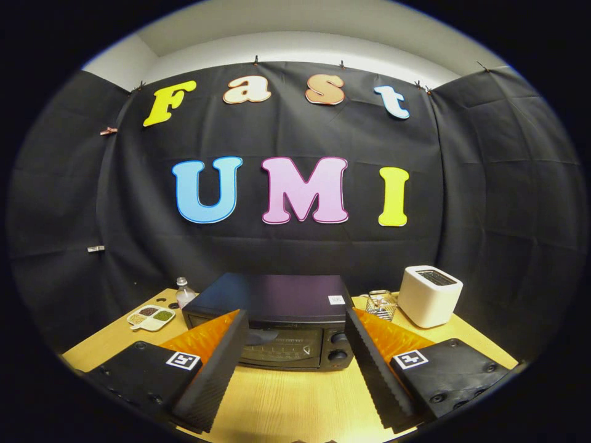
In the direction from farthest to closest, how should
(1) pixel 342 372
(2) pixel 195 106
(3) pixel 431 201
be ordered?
(3) pixel 431 201 > (2) pixel 195 106 > (1) pixel 342 372

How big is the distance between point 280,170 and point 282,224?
0.858 ft

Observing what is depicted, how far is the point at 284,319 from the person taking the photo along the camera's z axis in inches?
11.31

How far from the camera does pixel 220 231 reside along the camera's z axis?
80.7 cm

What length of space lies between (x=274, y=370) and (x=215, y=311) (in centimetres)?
20.5

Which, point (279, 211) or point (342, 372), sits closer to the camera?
point (342, 372)

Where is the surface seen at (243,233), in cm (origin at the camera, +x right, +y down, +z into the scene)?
(-21.6, 5.6, 81.7)

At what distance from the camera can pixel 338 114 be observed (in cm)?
83.3

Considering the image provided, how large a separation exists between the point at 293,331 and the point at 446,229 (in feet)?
3.359

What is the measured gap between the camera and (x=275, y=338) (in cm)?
28.4

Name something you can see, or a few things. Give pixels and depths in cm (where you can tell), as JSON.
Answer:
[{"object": "wooden table", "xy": [290, 400]}, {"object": "small bottle", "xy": [183, 292], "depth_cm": 43.5}]

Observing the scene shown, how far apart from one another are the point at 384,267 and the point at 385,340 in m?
0.883

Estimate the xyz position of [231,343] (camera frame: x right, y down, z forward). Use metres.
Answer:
(-0.037, 0.081, 0.092)

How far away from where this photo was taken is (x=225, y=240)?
809 millimetres

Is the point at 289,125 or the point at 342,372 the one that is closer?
the point at 342,372

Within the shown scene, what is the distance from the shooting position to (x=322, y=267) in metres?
0.843

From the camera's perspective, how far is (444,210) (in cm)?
88.2

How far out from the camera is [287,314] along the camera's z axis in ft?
0.999
